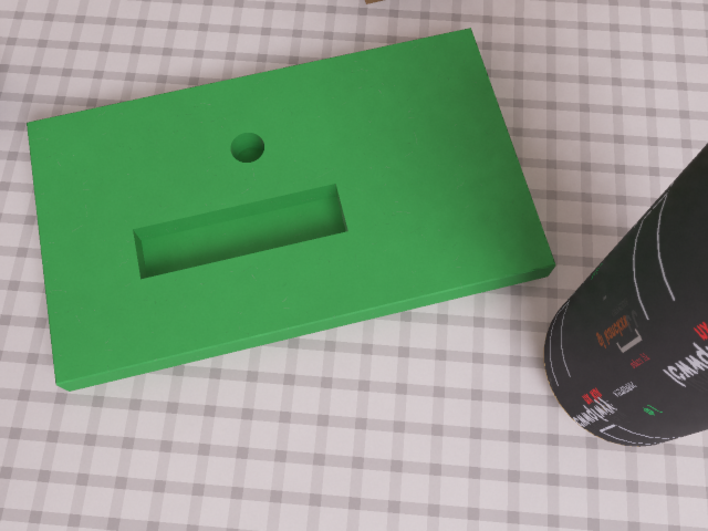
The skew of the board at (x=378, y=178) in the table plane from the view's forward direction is 78 deg.
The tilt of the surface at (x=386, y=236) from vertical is 90 deg.
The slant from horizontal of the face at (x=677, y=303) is 90 deg.
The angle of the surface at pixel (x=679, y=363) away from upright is 0 deg.
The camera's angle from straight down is 20 deg.
